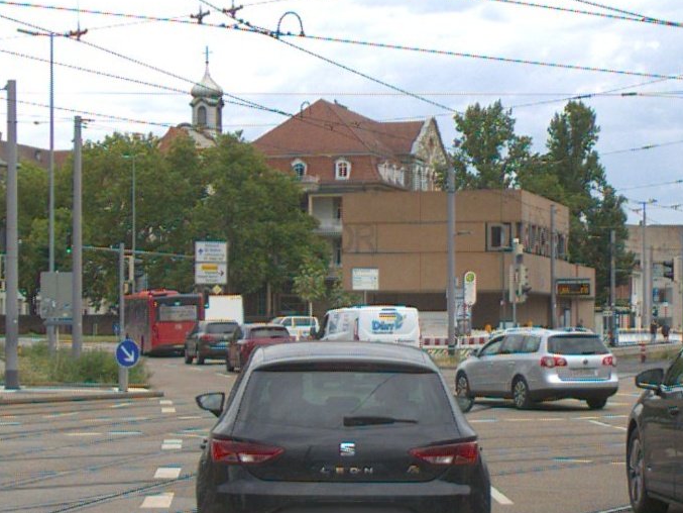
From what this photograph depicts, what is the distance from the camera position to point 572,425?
25491 mm

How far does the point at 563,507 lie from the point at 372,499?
18.6 ft

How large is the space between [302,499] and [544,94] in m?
23.9

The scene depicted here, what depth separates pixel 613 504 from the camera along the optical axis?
14.2 m

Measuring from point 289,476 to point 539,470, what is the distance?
921 centimetres

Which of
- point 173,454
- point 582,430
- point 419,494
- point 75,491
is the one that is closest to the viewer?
point 419,494

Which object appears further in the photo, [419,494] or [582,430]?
[582,430]

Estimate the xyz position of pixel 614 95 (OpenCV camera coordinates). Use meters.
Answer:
(5.34, -3.00, 31.82)

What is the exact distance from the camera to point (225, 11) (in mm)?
21816

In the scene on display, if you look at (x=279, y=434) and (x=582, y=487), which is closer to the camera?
(x=279, y=434)

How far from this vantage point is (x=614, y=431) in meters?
24.0

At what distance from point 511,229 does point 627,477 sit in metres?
62.3

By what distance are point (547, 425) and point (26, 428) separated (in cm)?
805

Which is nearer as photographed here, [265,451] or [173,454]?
[265,451]

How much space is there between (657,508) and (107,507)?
15.4ft

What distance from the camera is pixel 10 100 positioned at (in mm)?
40763

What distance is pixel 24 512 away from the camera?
45.1 feet

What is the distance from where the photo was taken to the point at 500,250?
78.8m

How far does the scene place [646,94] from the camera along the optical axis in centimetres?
3163

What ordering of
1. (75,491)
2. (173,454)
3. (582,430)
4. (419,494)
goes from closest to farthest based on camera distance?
(419,494) < (75,491) < (173,454) < (582,430)

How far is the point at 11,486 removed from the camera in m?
16.0

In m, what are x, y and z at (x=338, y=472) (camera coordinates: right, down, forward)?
(-0.01, 1.09, 8.66)

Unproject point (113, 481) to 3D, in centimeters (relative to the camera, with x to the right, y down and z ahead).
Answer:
(-231, 217, 1655)
